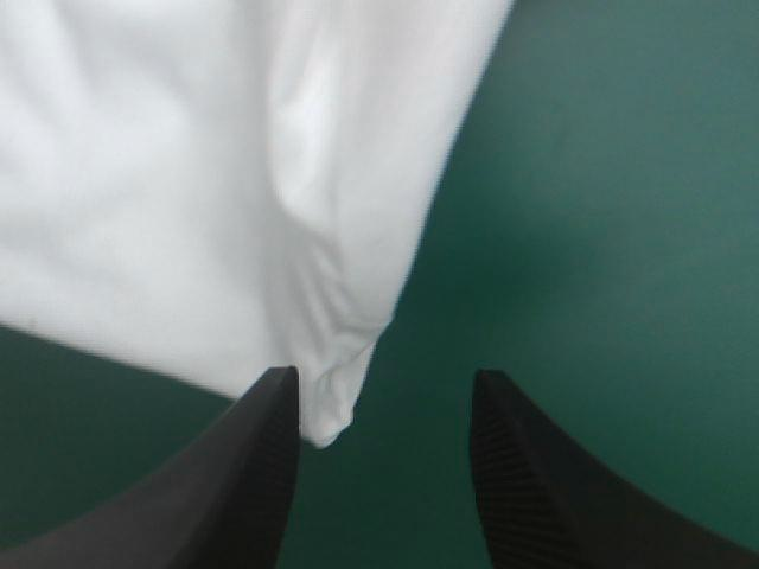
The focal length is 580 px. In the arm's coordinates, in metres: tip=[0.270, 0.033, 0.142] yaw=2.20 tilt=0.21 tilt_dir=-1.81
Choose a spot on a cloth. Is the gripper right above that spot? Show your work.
Cloth: pixel (222, 165)
Spot straight below the gripper: (410, 315)
Error right in the image ≈ -0.061 m
Error up in the image ≈ 0.046 m
Image right, in the arm's axes = (cos(yaw), sin(yaw)) = (cos(2.20), sin(2.20)) = (-0.589, 0.808)
Image up, in the arm's axes = (-sin(yaw), cos(yaw)) = (-0.808, -0.589)
Move = error right × image right + error up × image up = -0.061 × (-0.589, 0.808) + 0.046 × (-0.808, -0.589) = (-0.001, -0.076) m
New position = tip + move = (0.270, 0.033) + (-0.001, -0.076) = (0.269, -0.043) m
Length of the move = √((-0.001)² + (-0.076)²) = 0.076 m
Lined up (within 0.02 m)? 0.076 ≥ 0.02, so no
